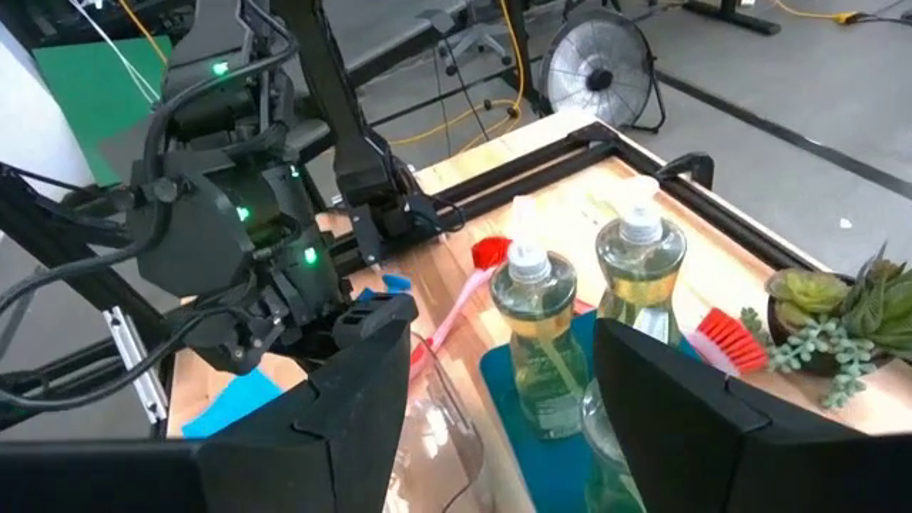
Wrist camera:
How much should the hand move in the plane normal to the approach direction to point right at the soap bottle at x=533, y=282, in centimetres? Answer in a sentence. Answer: The alignment correction needed for the soap bottle at x=533, y=282 in the gripper frame is 3.6 centimetres to the right and 7.3 centimetres down.
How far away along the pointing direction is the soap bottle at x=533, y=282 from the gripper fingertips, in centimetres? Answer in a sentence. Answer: Along where the gripper points, the separation between its tips and the soap bottle at x=533, y=282 is 19.4 centimetres.
